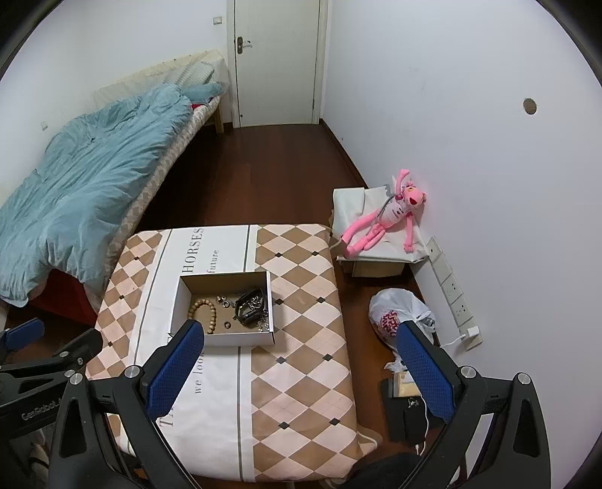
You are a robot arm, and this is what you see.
**Which is closer to the camera if you compare the spot at pixel (x=232, y=372) and the spot at pixel (x=358, y=170)?**
The spot at pixel (x=232, y=372) is nearer.

**How far off is the spot at pixel (x=313, y=313) from whoever took this picture?**
Maybe 0.447m.

**What's the depth to the spot at pixel (x=394, y=309)?**
Estimated at 0.772m.

**Need the camera-distance difference: the spot at pixel (x=226, y=177) minus the spot at pixel (x=460, y=354).**
Depth difference is 0.918m.

**Tell me how far into the scene the spot at pixel (x=234, y=315) sits, measured from the camera.**
Approximately 0.434m.

